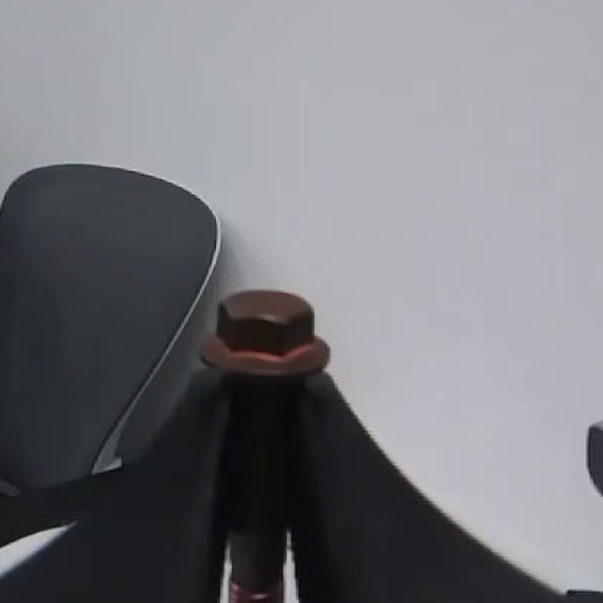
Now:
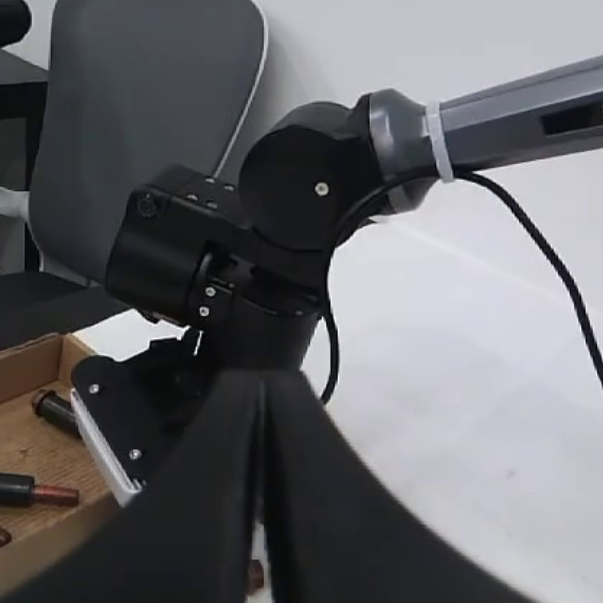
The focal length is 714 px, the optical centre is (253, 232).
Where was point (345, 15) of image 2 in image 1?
[295, 228]
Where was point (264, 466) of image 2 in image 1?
on the gripper
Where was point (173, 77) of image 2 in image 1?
[118, 271]
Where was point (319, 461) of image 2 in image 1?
on the gripper
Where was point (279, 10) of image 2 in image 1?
[232, 216]
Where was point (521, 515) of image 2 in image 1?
out of view
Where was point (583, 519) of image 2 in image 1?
out of view
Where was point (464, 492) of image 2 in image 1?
out of view
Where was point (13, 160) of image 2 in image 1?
out of view
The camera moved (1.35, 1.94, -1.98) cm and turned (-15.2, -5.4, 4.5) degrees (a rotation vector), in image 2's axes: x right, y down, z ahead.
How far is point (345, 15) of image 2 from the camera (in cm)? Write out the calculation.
Same point in image 1: (295, 228)
Lens distortion: small
Without the rotation = (295, 228) rotated by (15.2, 5.4, -4.5) degrees = (358, 26)
Shift in x = 358 - 345 = 13 px
Pixels from centre = 358 - 253 = 105 px
Depth = (focal length × move right - pixels from centre × move ahead) / shift = (714 × 1.35 - 105 × (-1.98)) / 13 = (963.9 - (-207.9)) / 13 = 1171.8 / 13 = 90.1 cm
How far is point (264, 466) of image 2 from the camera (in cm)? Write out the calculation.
Same point in image 1: it moves with the camera, so can't triangulate
Estimated depth ≈ 10.8 cm
